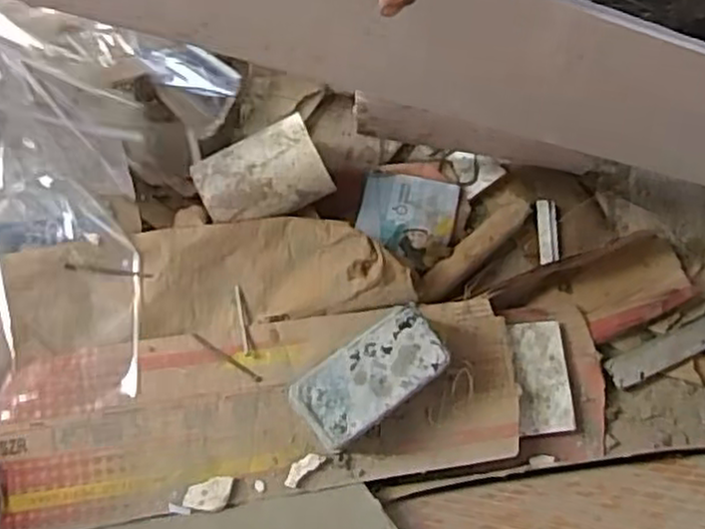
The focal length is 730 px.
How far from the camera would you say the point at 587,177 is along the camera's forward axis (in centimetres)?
83.3

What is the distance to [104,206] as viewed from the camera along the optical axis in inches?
28.38

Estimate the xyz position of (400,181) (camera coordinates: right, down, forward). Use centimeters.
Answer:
(5.3, -9.1, 79.9)

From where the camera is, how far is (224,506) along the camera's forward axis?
667 mm

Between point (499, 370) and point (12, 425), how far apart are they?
0.453 m

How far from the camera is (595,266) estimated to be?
78.5 cm

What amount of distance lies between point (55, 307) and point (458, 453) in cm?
40.5

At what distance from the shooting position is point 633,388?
748mm

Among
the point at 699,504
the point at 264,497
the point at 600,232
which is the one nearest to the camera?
the point at 699,504

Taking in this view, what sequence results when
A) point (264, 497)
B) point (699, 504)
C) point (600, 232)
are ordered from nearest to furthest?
1. point (699, 504)
2. point (264, 497)
3. point (600, 232)

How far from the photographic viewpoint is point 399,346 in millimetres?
651

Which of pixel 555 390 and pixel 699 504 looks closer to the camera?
pixel 699 504

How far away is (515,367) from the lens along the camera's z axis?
718 mm

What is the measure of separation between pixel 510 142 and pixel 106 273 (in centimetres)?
46.3

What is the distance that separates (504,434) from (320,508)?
0.619ft

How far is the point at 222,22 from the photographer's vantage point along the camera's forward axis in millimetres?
571

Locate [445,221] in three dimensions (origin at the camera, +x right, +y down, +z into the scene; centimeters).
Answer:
(10.1, -4.7, 78.8)

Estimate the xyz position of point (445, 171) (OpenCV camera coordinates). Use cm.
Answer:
(10.5, -10.6, 82.6)

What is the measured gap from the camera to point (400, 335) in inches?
25.73

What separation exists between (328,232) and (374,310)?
0.302 feet

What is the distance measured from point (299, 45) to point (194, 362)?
1.002ft

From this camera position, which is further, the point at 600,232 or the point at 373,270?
the point at 600,232

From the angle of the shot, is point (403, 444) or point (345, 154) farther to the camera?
point (345, 154)
